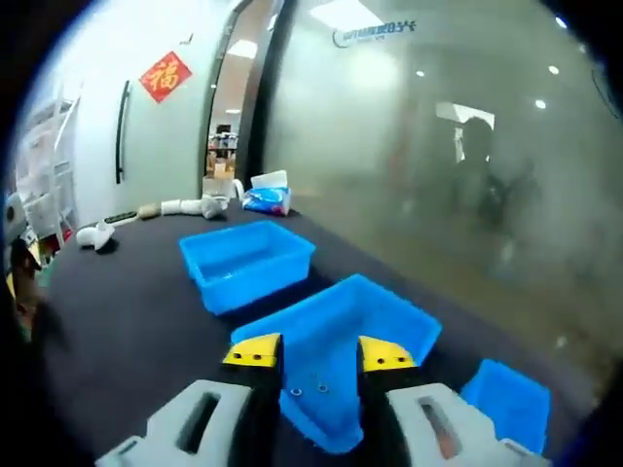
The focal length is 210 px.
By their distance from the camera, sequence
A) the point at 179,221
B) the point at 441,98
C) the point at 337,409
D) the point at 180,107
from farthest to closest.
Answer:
the point at 180,107 → the point at 179,221 → the point at 441,98 → the point at 337,409

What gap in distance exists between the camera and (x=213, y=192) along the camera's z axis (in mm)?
497

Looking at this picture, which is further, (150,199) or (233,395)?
(150,199)

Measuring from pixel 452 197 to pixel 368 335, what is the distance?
259mm

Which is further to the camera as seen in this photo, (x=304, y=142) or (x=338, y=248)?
(x=304, y=142)

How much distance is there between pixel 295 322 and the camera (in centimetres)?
17.9

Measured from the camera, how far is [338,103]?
1.346 feet

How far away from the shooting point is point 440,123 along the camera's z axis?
270 millimetres

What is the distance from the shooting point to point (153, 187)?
1.148 metres

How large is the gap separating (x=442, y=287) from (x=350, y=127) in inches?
15.06

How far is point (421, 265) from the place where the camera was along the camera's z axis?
0.363 metres

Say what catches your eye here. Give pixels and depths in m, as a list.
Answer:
- tissue pack (265, 199): 0.505 m

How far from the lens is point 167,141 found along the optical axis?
3.534 feet

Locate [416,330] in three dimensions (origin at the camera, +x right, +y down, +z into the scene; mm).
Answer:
(98, 93, 182)

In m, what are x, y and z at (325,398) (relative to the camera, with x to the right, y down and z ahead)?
(0.004, 0.139, 0.141)

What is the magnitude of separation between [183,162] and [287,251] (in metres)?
1.481

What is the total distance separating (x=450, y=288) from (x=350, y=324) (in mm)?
226

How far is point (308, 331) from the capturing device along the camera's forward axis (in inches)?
7.72
